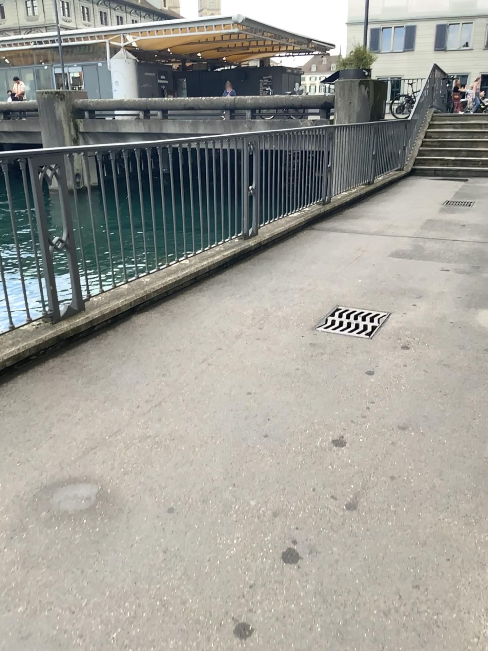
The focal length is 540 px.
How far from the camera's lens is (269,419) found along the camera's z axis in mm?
2510

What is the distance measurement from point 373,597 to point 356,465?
0.64 metres

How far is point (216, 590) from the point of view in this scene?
1.61 m

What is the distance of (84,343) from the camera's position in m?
3.39

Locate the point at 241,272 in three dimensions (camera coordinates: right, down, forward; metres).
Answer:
(-0.01, -0.42, 4.87)

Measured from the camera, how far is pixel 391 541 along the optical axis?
5.83ft

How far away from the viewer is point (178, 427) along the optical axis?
8.04ft

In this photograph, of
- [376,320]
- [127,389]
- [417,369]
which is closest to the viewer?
[127,389]

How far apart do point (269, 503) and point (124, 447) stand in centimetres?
70

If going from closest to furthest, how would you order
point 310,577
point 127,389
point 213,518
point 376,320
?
point 310,577, point 213,518, point 127,389, point 376,320

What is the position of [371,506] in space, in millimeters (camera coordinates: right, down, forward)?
(459, 672, 1941)

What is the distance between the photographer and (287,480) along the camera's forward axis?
2.08 meters

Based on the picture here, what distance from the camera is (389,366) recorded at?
305 cm

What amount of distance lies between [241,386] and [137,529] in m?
1.10

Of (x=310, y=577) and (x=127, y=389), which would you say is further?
(x=127, y=389)

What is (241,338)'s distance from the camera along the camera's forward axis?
11.3 feet

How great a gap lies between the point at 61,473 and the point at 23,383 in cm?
90

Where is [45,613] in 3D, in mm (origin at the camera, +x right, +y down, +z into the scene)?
(-561, 837, 1541)

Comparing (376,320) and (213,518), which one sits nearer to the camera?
(213,518)

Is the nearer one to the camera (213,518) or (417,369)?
(213,518)

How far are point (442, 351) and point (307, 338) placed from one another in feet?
2.65

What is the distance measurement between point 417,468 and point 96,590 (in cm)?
126

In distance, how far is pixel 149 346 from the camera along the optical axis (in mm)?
3336
